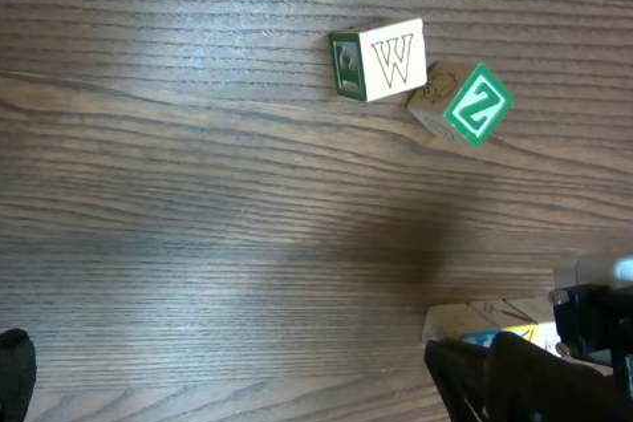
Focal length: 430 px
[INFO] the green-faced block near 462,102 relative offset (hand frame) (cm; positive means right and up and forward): [+9.8, +2.6, +13.0]
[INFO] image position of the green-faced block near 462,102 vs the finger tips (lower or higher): higher
